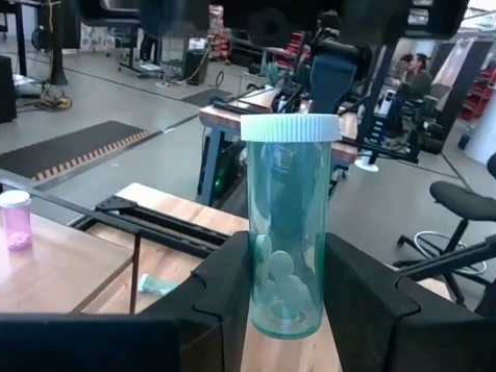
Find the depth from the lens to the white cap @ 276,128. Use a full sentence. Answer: The camera is separated from the white cap @ 276,128 by 8.9 cm.
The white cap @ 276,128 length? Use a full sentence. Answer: The longest side of the white cap @ 276,128 is approximately 2.7 cm.
